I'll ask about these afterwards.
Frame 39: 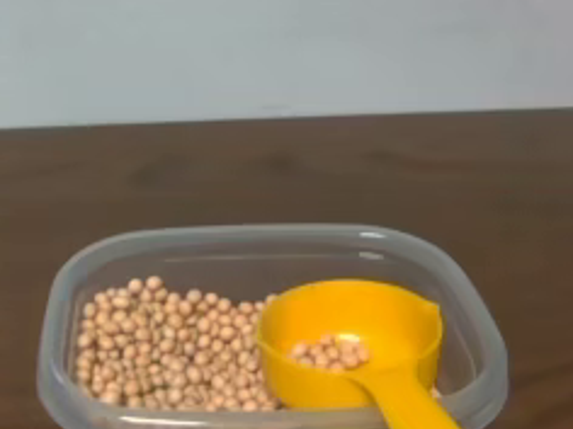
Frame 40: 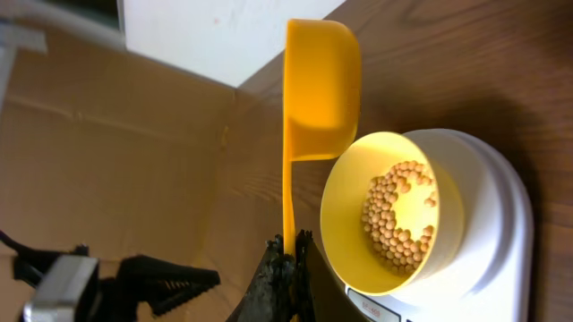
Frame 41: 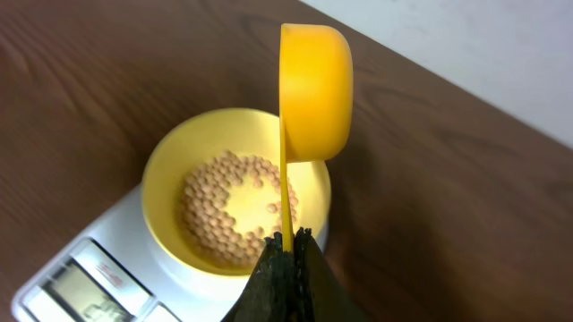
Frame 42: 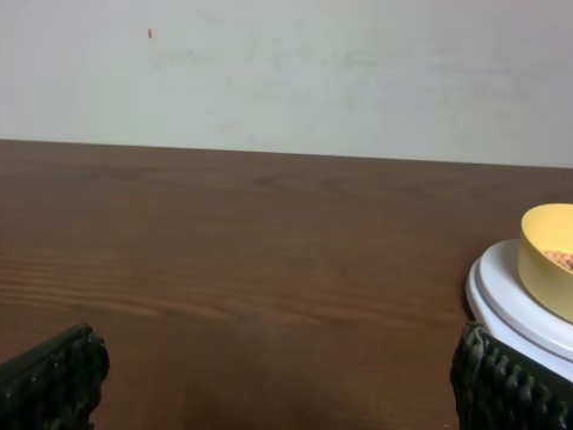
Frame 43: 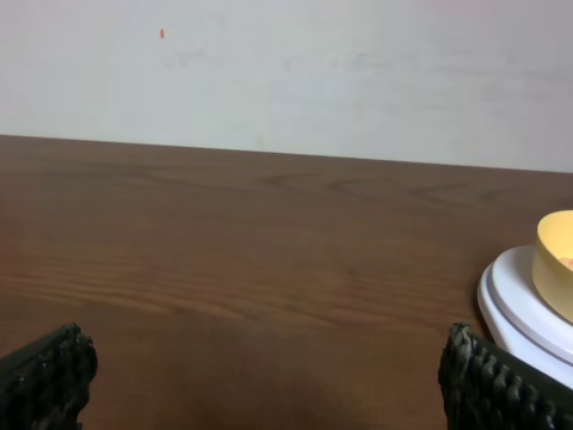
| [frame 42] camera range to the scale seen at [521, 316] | 29 cm. |
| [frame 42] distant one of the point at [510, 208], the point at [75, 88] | The point at [75, 88]. |
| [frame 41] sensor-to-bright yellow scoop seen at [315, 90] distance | 11 cm. |
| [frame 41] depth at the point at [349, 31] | 43 cm. |
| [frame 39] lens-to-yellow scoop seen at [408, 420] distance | 24 cm. |
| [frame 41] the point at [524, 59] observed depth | 34 cm. |
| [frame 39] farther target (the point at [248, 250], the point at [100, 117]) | The point at [100, 117]. |
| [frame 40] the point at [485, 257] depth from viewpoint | 18 cm. |
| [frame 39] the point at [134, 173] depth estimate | 54 cm. |
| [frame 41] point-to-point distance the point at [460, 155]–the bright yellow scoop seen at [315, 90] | 30 cm. |
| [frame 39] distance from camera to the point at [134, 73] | 59 cm. |
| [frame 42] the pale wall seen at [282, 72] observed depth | 56 cm. |
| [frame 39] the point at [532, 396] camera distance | 37 cm. |
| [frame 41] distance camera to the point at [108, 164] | 27 cm. |
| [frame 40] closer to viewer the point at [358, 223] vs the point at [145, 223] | The point at [358, 223]. |
